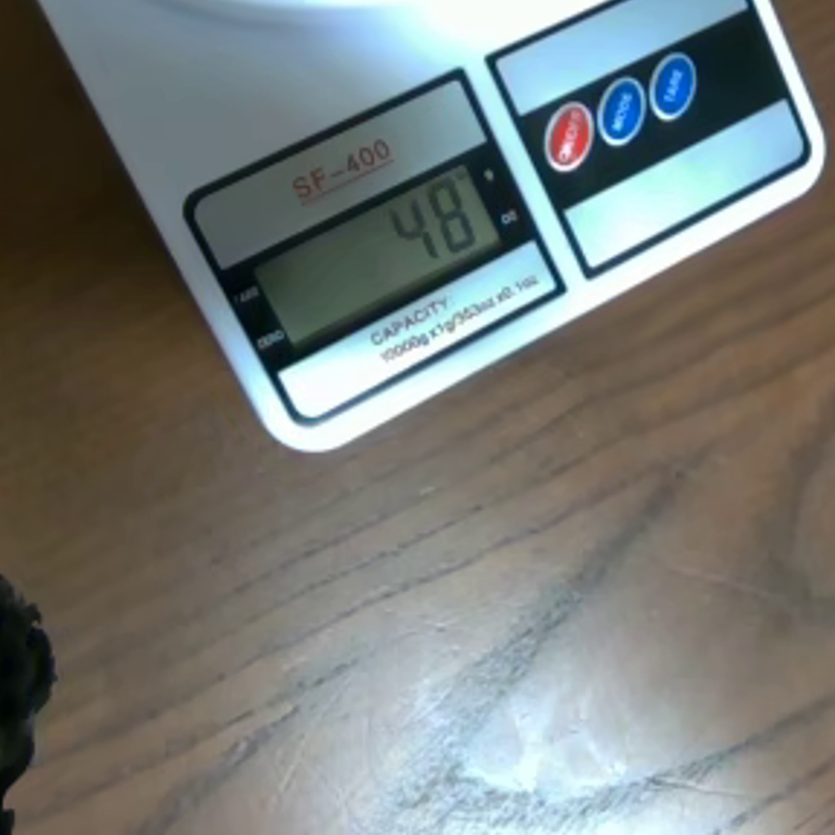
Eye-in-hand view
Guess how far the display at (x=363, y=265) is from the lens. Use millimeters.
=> About 204 millimeters.
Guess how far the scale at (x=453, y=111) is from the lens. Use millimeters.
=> About 207 millimeters.
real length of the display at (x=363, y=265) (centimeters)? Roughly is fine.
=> About 5 centimeters.
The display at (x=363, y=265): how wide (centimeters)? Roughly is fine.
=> About 2 centimeters.
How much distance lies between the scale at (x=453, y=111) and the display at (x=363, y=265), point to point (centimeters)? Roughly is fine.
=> About 4 centimeters.
